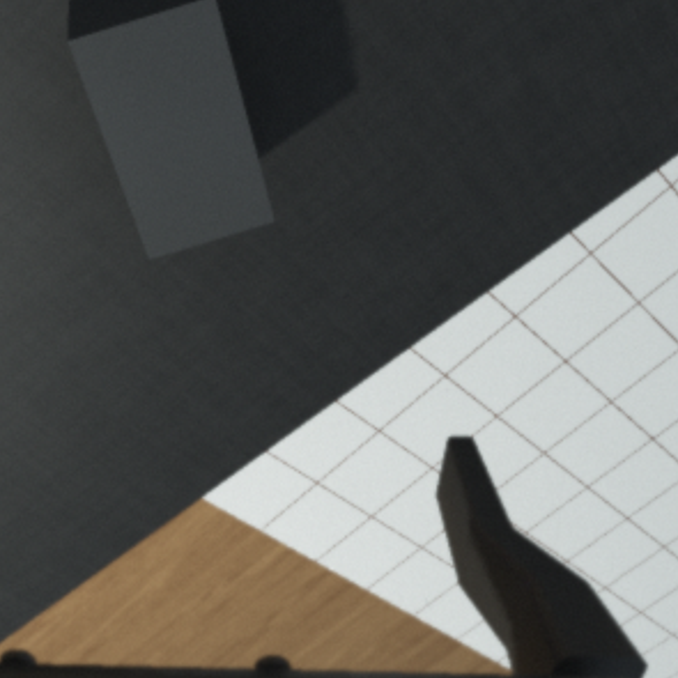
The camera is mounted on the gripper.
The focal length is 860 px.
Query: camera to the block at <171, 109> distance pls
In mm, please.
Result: around 273 mm
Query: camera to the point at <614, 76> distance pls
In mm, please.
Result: around 366 mm
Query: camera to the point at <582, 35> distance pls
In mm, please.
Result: around 351 mm
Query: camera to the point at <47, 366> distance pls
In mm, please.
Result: around 378 mm
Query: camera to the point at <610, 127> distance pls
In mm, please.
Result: around 380 mm
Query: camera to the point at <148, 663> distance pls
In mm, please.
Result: around 1827 mm
